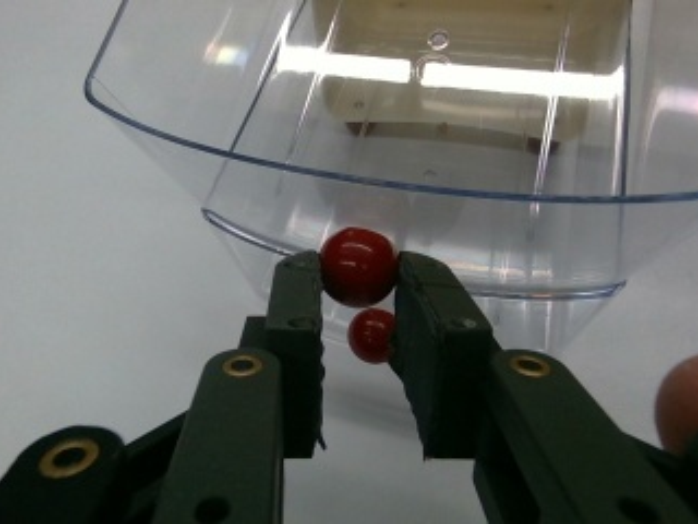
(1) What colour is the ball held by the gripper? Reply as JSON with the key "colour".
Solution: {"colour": "red"}
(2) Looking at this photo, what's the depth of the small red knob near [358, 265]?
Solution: 9.6 centimeters
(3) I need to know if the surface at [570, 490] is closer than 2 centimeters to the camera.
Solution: Nope
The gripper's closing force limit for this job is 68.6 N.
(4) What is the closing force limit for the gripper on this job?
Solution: The gripper's closing force limit is 68.6 N.
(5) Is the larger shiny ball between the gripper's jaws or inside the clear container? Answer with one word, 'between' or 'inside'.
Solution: Between
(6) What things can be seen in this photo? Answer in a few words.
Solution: Gripper jaws, shiny round balls, clear plastic container, pale surface
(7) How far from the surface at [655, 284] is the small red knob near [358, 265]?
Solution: 15.3 centimeters
